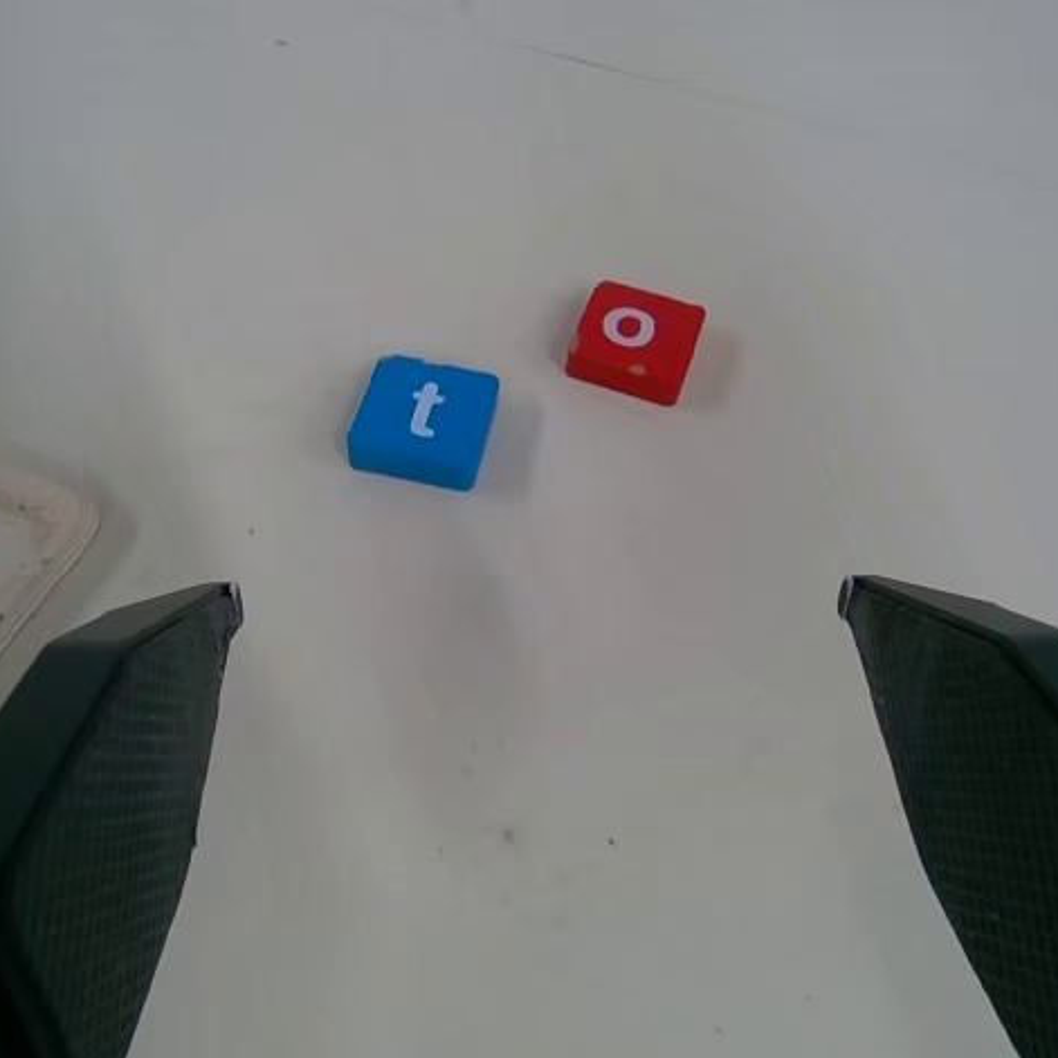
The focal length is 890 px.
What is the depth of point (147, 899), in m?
0.08
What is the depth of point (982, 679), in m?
0.08
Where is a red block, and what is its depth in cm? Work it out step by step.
Position in the image: (636, 338)
Endpoints: (579, 325), (691, 359)
Size in the image = √((691 − 579)² + (359 − 325)²) = 117 px
Real size ≈ 3.1 cm
Depth = focal length × real size / size in the image = 890 × 3.1 / 117 = 23.6 cm
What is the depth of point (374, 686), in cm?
18.6
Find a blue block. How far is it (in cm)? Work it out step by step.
Position in the image: (421, 425)
Endpoints: (361, 408), (488, 435)
Size in the image = √((488 − 361)² + (435 − 408)²) = 130 px
Real size ≈ 3.2 cm
Depth = focal length × real size / size in the image = 890 × 3.2 / 130 = 21.9 cm
